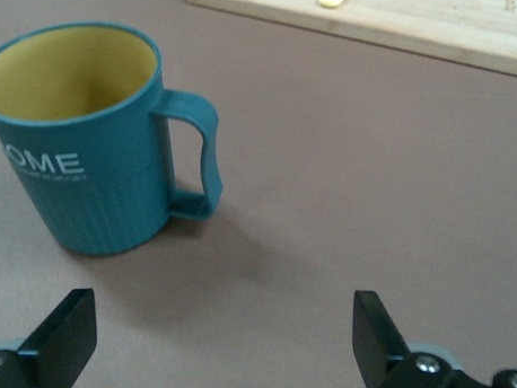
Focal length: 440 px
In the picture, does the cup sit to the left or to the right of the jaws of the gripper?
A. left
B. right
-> A
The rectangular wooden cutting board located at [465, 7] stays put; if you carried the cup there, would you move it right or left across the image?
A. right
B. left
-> A
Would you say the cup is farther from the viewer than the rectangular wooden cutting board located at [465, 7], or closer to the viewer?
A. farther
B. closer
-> B
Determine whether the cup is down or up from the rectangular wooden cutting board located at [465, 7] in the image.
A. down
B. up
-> A
